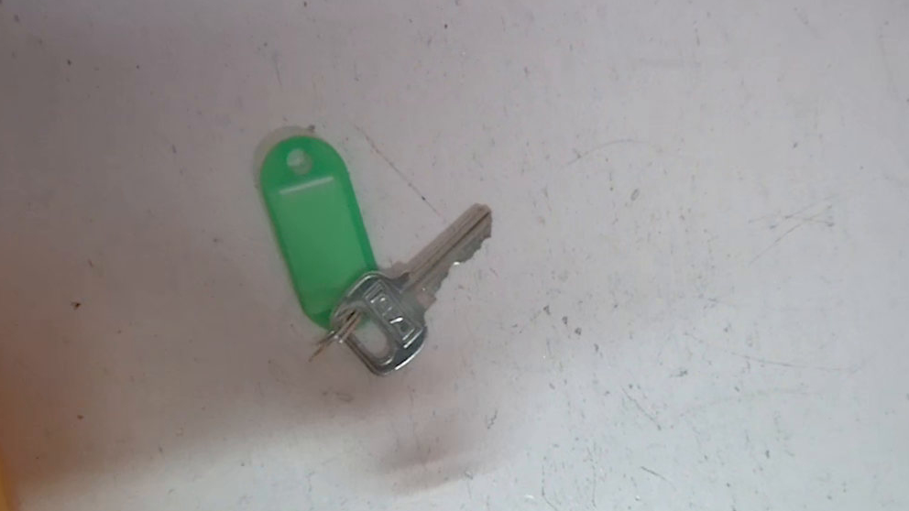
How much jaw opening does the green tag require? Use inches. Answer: I'd put it at 0.9 inches.
